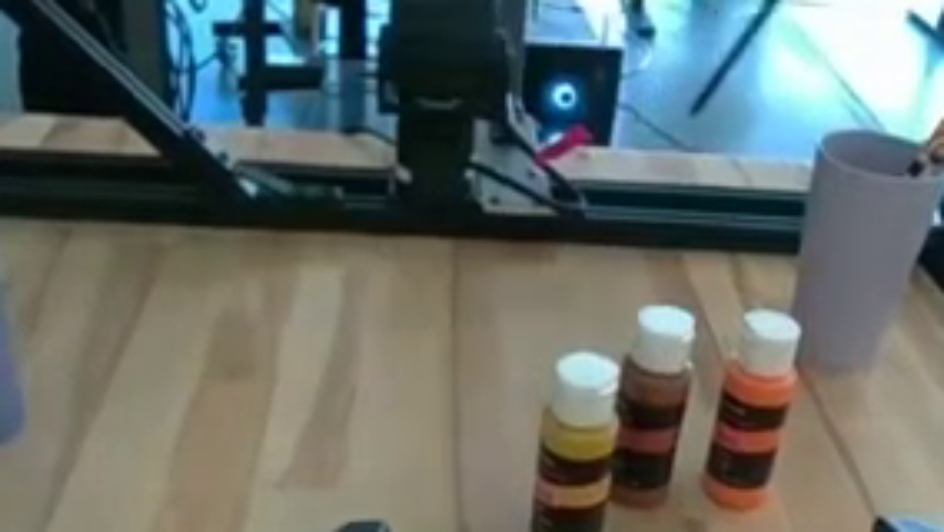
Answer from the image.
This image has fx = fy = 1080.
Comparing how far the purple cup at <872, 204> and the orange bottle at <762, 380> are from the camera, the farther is the purple cup.
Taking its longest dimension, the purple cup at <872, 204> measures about 14.3 cm.
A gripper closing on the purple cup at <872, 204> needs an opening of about 6.5 cm.
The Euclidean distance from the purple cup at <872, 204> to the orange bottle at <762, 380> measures 16.2 cm.
